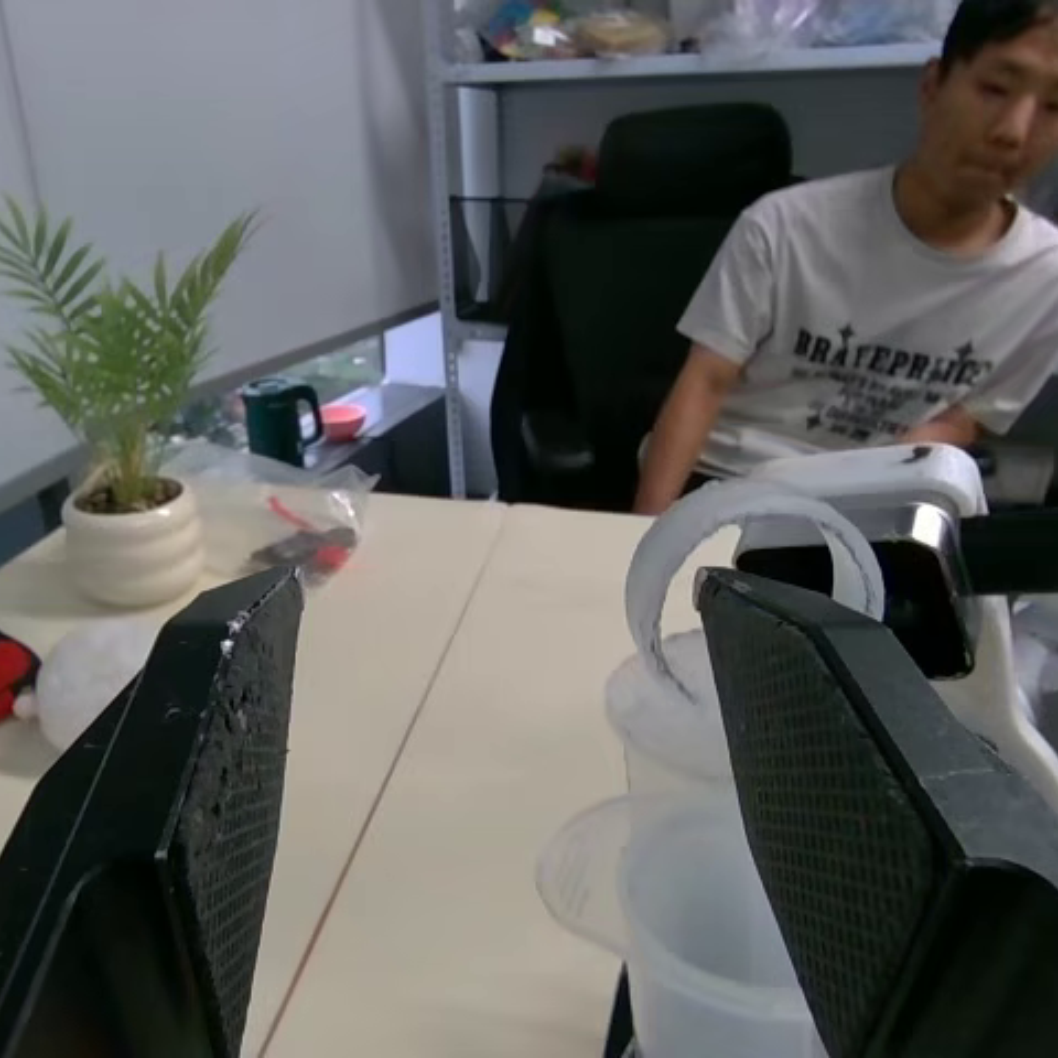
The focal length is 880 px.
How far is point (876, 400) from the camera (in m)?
1.128
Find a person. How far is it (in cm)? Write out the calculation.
Pixel: (882, 309)
Opposite edges: (807, 181), (1025, 409)
Size in the image = √((1025 − 807)² + (409 − 181)²) = 315 px
Real size ≈ 41.7 cm
Depth = focal length × real size / size in the image = 880 × 41.7 / 315 = 116.5 cm
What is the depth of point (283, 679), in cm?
9.5
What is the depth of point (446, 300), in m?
1.640
